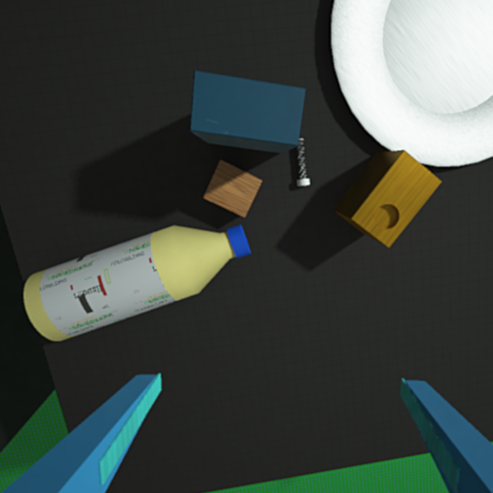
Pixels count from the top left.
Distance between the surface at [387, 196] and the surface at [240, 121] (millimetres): 148
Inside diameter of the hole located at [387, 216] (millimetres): 23
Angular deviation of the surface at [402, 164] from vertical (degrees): 90
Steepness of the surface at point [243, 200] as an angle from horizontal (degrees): 0
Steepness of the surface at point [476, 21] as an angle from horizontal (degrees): 0
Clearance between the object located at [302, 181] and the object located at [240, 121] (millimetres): 12
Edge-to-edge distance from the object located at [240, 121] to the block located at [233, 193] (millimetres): 15
